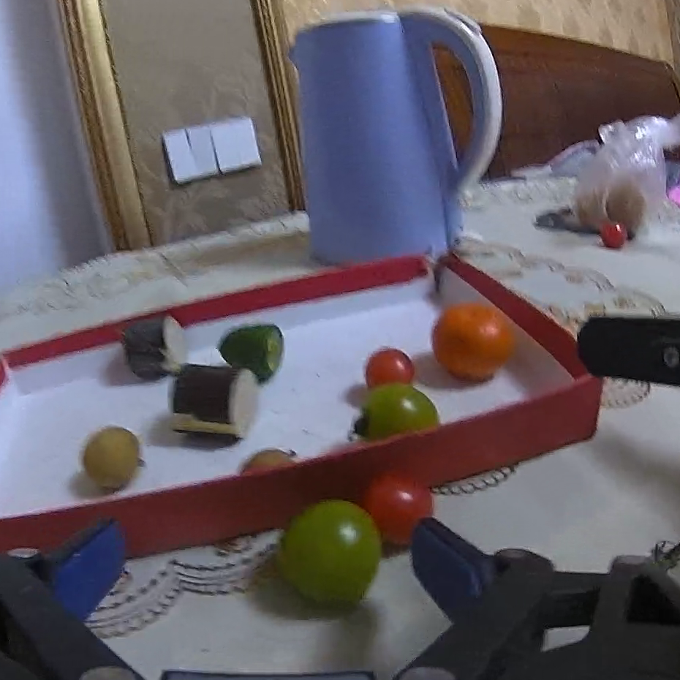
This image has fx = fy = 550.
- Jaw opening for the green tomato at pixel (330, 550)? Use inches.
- Roughly 1.3 in.
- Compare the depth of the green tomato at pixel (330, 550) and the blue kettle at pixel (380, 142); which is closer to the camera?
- The green tomato is closer.
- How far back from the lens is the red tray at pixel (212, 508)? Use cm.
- Around 19.9 cm.
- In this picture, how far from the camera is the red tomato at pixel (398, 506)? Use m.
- That's 0.186 m.
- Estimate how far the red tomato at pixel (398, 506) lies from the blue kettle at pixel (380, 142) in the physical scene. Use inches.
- Somewhere around 13.7 in.
